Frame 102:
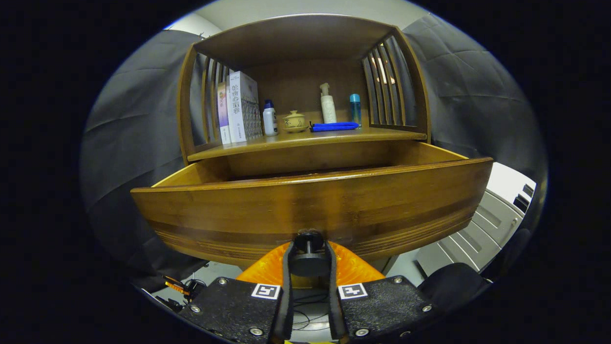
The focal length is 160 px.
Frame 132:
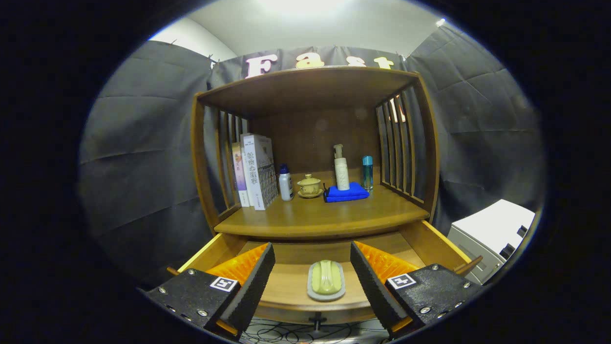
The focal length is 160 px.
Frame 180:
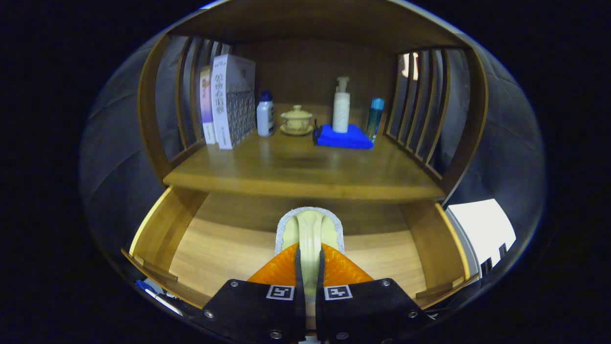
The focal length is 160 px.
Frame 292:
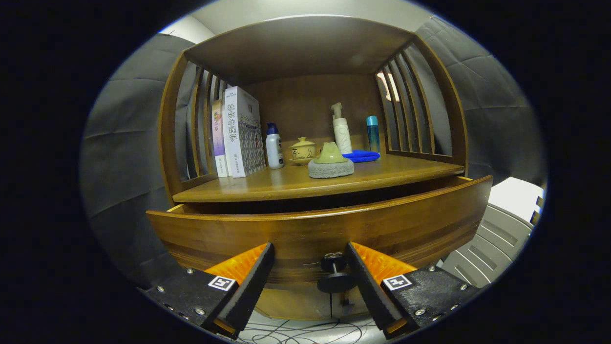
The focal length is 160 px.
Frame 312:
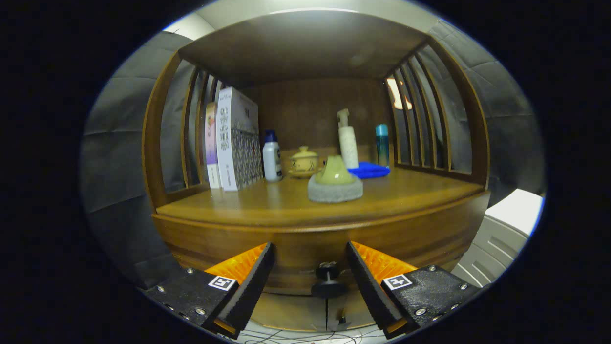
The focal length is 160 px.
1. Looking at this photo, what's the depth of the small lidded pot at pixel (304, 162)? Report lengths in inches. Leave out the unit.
14.6
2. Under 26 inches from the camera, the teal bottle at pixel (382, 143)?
yes
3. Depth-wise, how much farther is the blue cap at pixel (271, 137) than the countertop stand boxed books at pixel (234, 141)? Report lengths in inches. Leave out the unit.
2.6
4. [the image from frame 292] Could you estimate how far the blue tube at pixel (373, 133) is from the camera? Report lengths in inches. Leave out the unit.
16.7
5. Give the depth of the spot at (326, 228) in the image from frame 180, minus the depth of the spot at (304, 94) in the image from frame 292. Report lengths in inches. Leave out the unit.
-13.8
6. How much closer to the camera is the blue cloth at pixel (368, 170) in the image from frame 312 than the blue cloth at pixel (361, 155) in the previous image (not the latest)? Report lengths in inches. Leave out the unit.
2.1
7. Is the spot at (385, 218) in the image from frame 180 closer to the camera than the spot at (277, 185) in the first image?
no
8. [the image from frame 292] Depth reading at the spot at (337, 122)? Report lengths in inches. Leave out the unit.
17.3
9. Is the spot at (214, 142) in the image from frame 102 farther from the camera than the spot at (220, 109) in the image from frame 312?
yes
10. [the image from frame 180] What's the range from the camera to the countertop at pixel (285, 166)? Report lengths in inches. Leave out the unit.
10.9
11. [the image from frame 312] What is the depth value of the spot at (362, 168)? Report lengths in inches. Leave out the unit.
13.2
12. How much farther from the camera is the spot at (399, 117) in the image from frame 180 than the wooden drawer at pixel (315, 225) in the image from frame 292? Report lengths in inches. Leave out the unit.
10.7
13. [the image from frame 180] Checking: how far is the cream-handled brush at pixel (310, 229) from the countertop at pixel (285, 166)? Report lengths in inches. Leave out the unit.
6.3
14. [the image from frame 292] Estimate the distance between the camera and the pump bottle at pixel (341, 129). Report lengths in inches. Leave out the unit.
17.2
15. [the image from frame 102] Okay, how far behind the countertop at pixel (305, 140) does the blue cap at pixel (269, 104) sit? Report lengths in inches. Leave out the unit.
7.0
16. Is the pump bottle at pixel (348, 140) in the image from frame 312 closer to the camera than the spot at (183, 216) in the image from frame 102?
no
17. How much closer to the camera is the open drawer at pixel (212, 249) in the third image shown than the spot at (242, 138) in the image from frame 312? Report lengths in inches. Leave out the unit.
4.0
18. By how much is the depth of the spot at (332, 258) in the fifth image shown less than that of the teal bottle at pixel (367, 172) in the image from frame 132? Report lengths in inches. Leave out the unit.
15.3
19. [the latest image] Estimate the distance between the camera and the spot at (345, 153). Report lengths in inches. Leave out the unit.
15.7
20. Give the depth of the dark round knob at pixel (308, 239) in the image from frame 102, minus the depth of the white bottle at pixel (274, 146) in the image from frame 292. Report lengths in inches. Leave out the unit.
-10.7
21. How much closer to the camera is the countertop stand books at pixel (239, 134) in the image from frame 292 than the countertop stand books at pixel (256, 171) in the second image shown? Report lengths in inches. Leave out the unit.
4.5
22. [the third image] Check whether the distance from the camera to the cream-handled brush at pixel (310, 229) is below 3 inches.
no
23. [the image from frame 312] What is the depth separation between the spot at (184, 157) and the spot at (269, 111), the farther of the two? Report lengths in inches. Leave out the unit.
8.6
